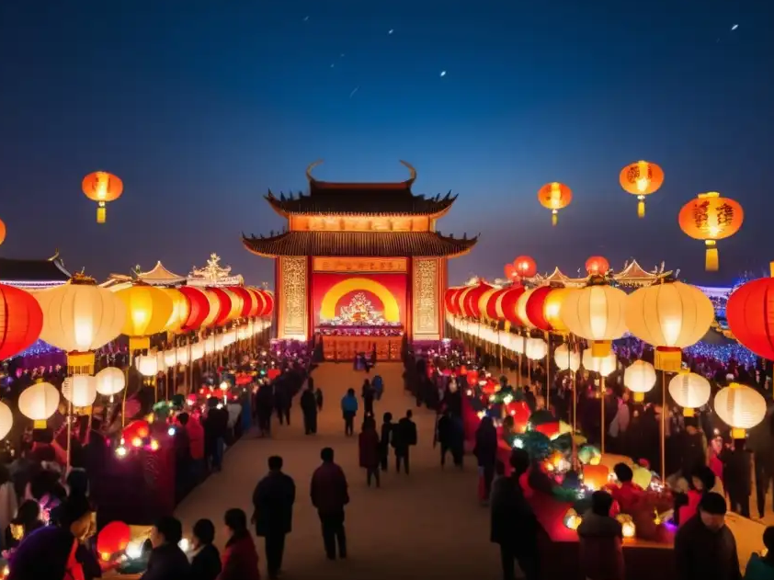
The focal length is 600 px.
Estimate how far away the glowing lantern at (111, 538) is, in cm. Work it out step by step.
Endpoints: (112, 521), (112, 558)
Actual size ≈ 28.1 cm
Apparent size = 558 − 521 = 37 px
Depth = focal length × actual size / apparent size = 600 × 28.1 / 37 = 455.7 cm
